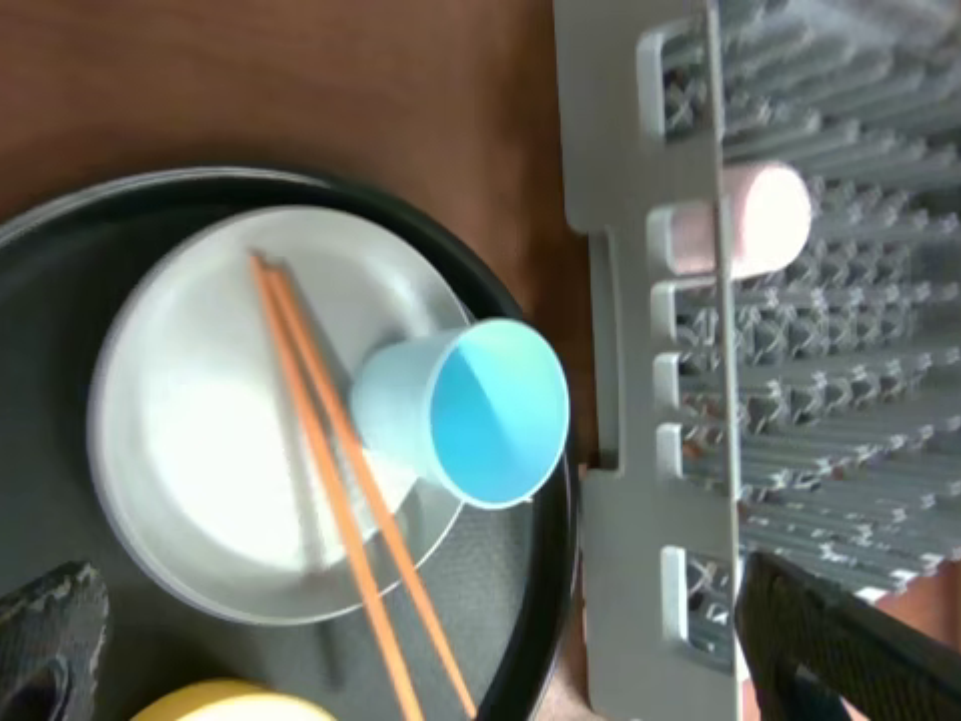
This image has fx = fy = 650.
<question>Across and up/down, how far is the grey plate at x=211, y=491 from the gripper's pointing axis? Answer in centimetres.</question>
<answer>left: 9.6 cm and down: 10.6 cm</answer>
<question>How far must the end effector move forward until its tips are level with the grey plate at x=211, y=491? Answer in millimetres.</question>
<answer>approx. 162 mm</answer>
